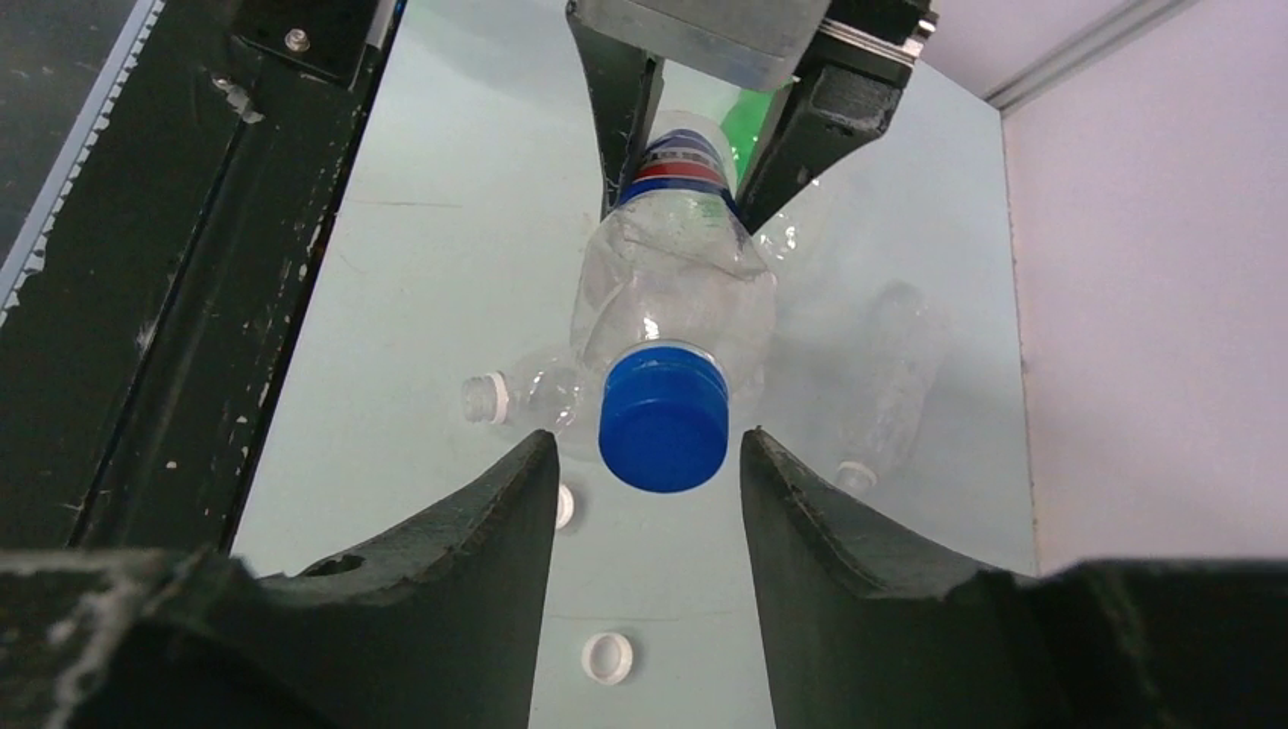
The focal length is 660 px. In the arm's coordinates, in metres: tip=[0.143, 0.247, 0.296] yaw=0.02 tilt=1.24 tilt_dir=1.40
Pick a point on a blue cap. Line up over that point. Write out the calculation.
Blue cap: pixel (664, 424)
Spot straight below the gripper: (646, 443)
Error right in the picture ≈ -0.001 m
Error up in the picture ≈ 0.003 m
Picture right, in the arm's axes = (cos(yaw), sin(yaw)) = (cos(0.02), sin(0.02)) = (1.000, 0.020)
Picture up, in the arm's axes = (-sin(yaw), cos(yaw)) = (-0.020, 1.000)
Move = error right × picture right + error up × picture up = -0.001 × (1.000, 0.020) + 0.003 × (-0.020, 1.000) = (-0.001, 0.003) m
Target = tip + move = (0.143, 0.247) + (-0.001, 0.003) = (0.142, 0.250) m
Distance to move = √((-0.001)² + 0.003²) = 0.003 m
Lined up before the move (within 0.02 m)? 0.003 < 0.02, so yes
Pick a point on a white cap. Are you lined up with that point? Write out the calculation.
White cap: pixel (605, 652)
Spot straight below the gripper: (646, 443)
Error right in the picture ≈ 0.123 m (measured parallel to the ground, though from here the point appears left of the landing spot)
Error up in the picture ≈ -0.078 m
Picture right, in the arm's axes = (cos(yaw), sin(yaw)) = (cos(0.02), sin(0.02)) = (1.000, 0.020)
Picture up, in the arm's axes = (-sin(yaw), cos(yaw)) = (-0.020, 1.000)
Move = error right × picture right + error up × picture up = 0.123 × (1.000, 0.020) + (-0.078) × (-0.020, 1.000) = (0.125, -0.076) m
Target = tip + move = (0.143, 0.247) + (0.125, -0.076) = (0.268, 0.171) m
Distance to move = √(0.125² + (-0.076)²) = 0.146 m
Lined up (within 0.02 m)? 0.146 ≥ 0.02, so no
